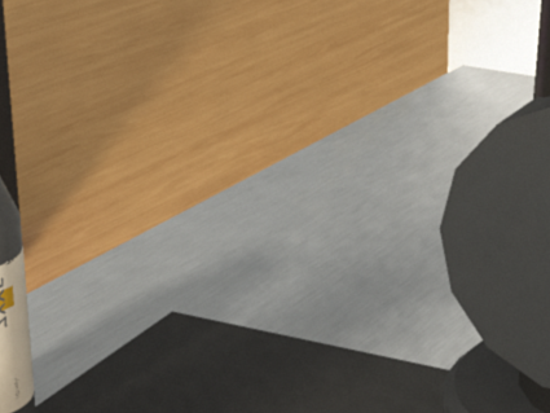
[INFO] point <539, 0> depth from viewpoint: 44.0 inches
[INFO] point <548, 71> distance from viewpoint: 21.8 inches
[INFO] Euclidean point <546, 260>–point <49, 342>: 11.0 inches
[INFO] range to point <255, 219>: 34.8 inches
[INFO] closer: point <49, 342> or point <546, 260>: point <546, 260>
